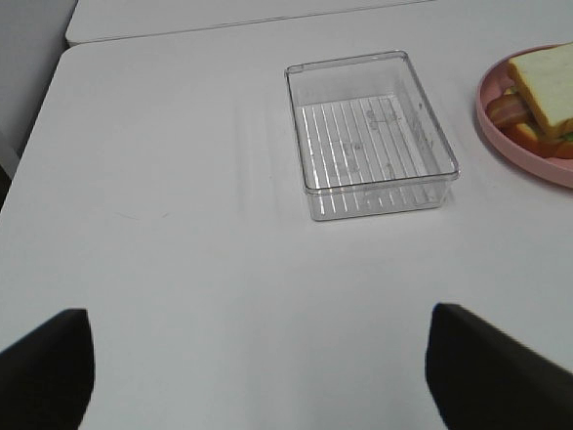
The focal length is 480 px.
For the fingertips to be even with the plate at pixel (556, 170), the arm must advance 307 millimeters.
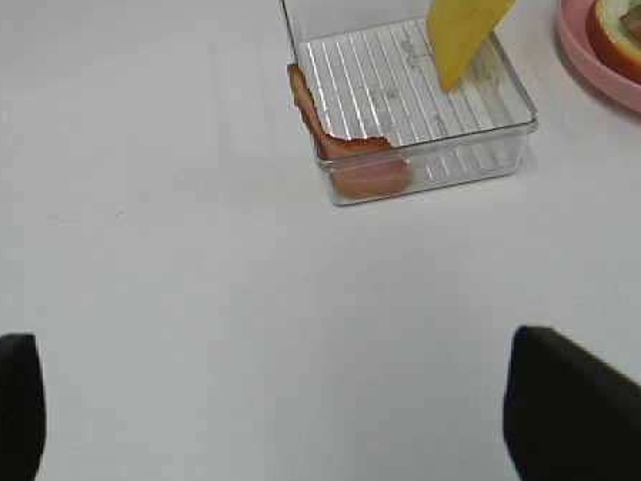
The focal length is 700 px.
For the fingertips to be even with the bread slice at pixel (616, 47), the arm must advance 375 millimeters.
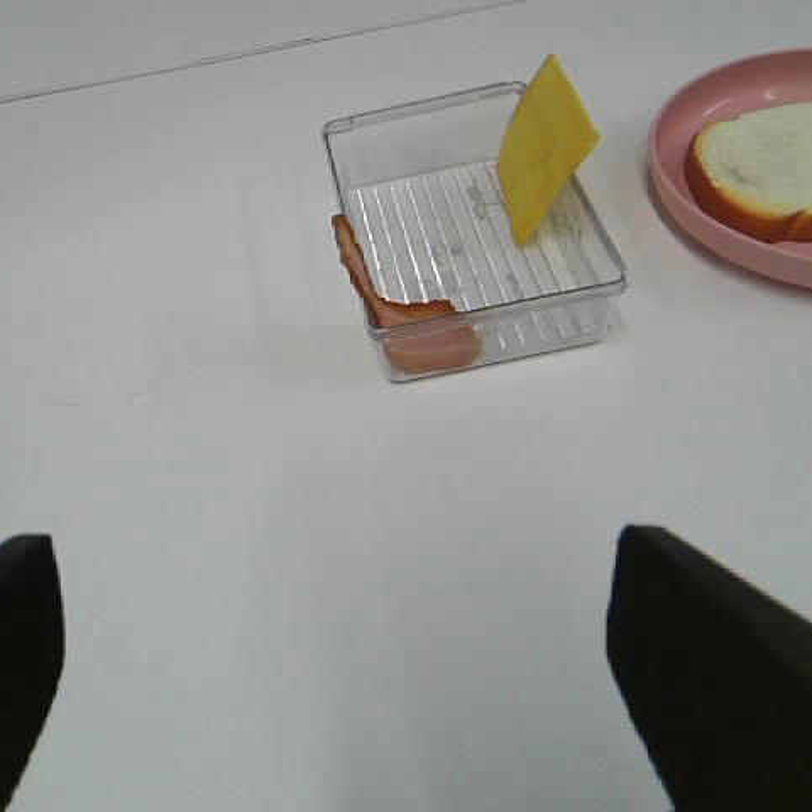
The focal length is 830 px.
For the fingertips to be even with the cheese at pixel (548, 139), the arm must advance 398 millimeters.
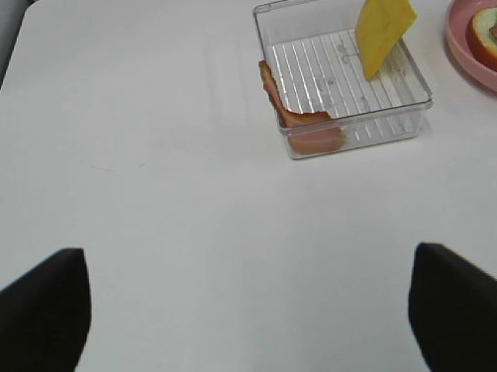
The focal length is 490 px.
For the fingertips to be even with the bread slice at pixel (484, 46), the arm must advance 378 millimeters.
